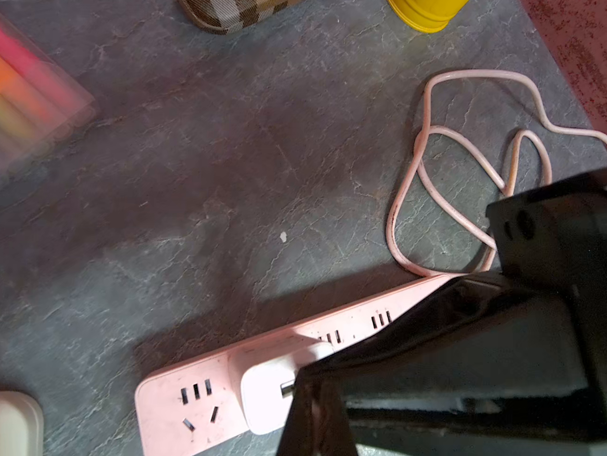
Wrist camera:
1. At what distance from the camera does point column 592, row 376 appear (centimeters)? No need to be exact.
7
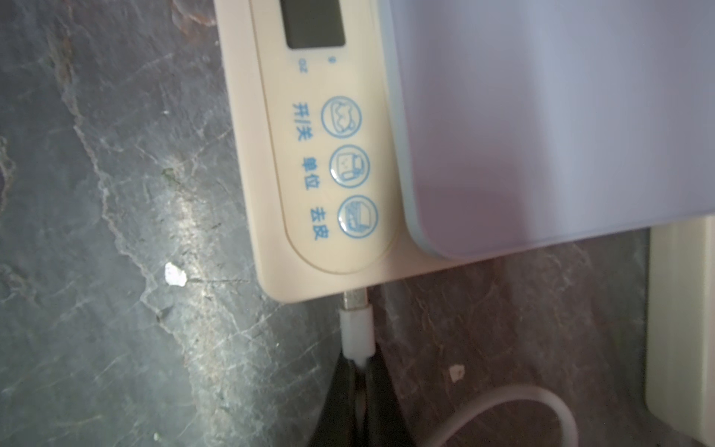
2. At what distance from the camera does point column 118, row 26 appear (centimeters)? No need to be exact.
9
